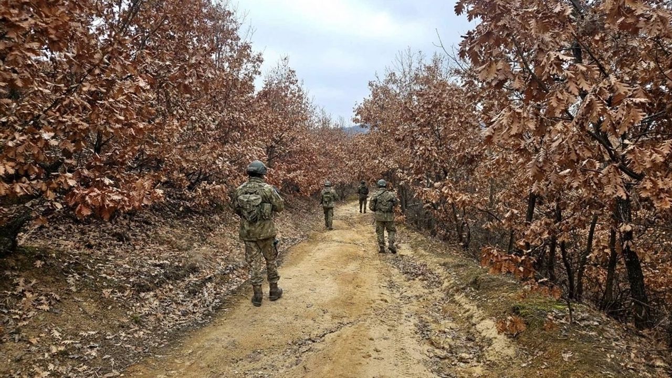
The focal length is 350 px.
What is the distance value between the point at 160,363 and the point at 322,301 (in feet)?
11.0

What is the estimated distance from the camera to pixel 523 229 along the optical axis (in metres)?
8.33

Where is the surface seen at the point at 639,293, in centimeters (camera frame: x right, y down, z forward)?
(521, 180, 601)

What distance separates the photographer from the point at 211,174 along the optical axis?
13.2 meters

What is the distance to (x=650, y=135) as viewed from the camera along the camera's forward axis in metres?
5.12

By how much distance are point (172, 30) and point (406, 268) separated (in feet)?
33.7

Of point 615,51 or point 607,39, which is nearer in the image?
point 615,51

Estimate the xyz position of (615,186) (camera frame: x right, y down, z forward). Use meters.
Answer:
(2.48, -0.02, 3.11)

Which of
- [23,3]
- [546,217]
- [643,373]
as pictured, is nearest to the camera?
[23,3]

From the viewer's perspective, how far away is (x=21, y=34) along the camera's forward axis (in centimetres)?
372

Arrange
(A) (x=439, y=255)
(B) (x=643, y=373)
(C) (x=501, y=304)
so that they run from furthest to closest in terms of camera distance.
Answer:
(A) (x=439, y=255) → (C) (x=501, y=304) → (B) (x=643, y=373)

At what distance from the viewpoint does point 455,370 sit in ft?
17.0

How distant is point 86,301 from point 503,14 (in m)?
7.45

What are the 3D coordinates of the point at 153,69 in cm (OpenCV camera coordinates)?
(-393, -258, 754)

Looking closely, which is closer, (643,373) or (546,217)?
(643,373)

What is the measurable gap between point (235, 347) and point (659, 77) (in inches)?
268

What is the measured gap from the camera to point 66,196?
3.96 metres

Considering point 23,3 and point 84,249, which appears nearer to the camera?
point 23,3

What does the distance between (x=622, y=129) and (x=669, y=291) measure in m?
7.56

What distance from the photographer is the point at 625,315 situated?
7406 mm

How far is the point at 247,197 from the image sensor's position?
24.3ft

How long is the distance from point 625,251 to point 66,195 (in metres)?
8.41

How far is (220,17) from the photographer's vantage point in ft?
56.1
